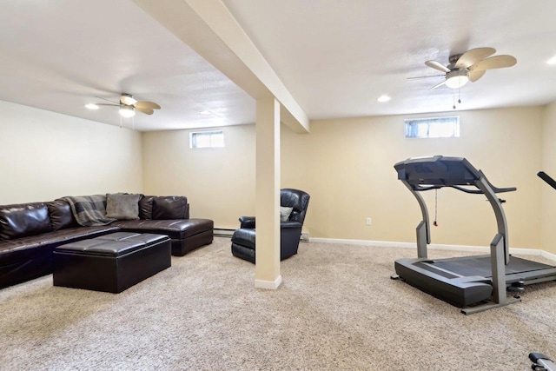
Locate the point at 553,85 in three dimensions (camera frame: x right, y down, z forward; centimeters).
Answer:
(330, -120, 306)

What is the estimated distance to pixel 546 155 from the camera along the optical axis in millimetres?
3793

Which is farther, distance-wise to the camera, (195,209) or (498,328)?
(195,209)

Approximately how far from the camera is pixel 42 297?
2555 mm

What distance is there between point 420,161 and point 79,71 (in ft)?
11.9

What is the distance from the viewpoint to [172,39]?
200cm

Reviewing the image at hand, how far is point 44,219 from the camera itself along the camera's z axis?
365 cm

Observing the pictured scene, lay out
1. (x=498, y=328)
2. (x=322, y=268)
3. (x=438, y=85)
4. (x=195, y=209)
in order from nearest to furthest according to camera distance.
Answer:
(x=498, y=328) < (x=438, y=85) < (x=322, y=268) < (x=195, y=209)

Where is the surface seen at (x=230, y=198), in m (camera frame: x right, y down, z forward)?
(-0.99, 0.27, 5.35)

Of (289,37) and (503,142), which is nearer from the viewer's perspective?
(289,37)

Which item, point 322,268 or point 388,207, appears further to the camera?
point 388,207

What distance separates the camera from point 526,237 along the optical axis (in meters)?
4.03

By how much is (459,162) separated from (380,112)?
7.11 feet

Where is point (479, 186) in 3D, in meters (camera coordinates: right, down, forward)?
(1.90, 0.01, 2.41)

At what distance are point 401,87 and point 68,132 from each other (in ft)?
17.3

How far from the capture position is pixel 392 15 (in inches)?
68.3

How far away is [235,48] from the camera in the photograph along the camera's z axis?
1.75 metres

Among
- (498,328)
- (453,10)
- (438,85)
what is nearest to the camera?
(453,10)

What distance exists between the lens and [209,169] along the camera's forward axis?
18.0 feet

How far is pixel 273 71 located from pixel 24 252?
3.42 metres

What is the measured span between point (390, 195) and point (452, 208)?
0.98 metres

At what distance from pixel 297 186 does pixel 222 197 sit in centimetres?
162

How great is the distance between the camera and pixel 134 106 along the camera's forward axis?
131 inches
